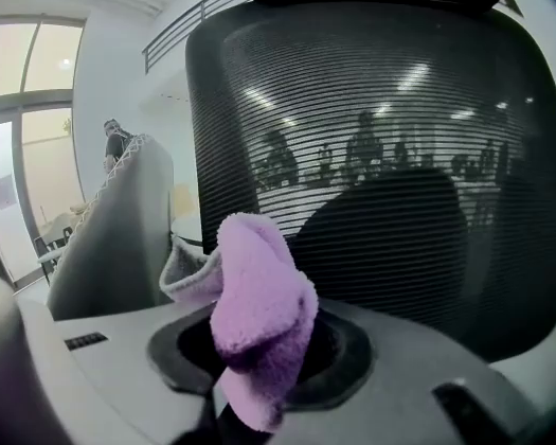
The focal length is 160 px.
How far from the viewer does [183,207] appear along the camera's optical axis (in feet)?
9.736

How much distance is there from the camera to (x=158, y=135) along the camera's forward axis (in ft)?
7.222

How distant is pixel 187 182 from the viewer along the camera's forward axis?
2.996 m

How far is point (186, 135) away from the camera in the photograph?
2771 mm

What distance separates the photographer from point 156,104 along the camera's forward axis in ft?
6.494

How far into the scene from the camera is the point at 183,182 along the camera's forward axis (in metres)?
2.903

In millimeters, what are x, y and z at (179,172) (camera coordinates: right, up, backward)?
(-1972, 1004, -2771)

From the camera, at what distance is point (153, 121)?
6.665 feet

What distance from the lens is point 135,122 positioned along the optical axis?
1741mm

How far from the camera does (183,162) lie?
9.299ft
